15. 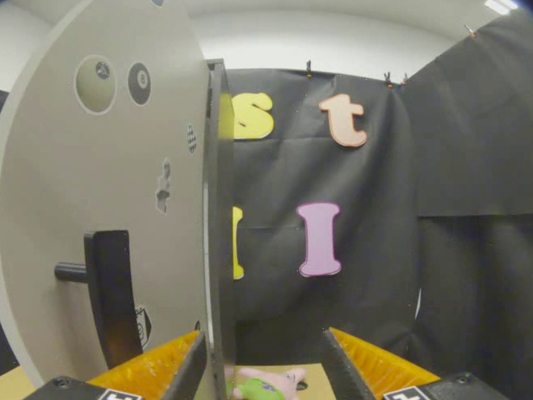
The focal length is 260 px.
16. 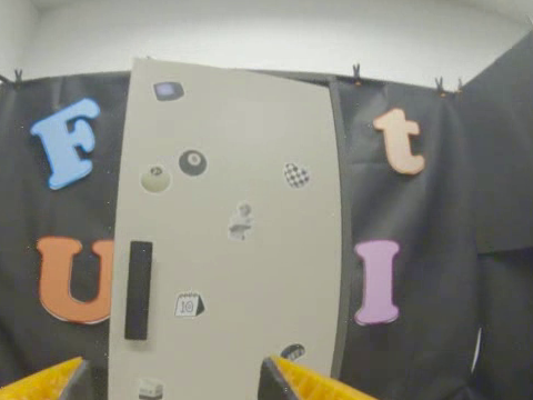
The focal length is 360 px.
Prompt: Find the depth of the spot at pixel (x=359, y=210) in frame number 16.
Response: 46.7 inches

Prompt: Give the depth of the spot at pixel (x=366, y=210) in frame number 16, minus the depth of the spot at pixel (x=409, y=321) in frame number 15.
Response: 13.4 inches

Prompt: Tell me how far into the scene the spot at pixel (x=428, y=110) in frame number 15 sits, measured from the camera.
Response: 32.3 inches

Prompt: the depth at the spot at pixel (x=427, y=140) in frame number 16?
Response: 49.2 inches

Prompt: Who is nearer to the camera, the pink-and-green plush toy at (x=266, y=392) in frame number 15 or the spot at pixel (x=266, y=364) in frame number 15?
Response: The pink-and-green plush toy at (x=266, y=392) in frame number 15

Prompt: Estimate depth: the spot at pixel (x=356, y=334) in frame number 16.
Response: 42.5 inches

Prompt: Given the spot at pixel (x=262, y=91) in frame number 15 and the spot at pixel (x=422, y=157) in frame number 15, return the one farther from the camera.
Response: The spot at pixel (x=262, y=91) in frame number 15

